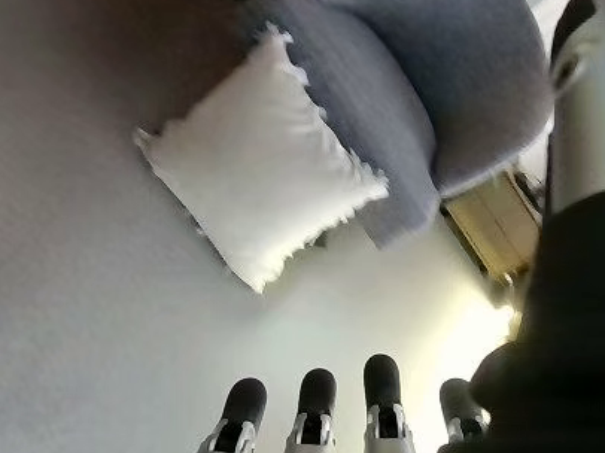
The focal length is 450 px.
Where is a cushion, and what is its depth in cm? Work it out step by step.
Pixel: (254, 160)
Endpoints: (213, 93), (320, 233)
Span in pixels = √((320 − 213)² + (233 − 93)²) = 176 px
True span ≈ 33.7 cm
Depth = focal length × true span / span in pixels = 450 × 33.7 / 176 = 86.2 cm
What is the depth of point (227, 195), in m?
0.882
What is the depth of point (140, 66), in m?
1.026
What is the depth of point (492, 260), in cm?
225.6
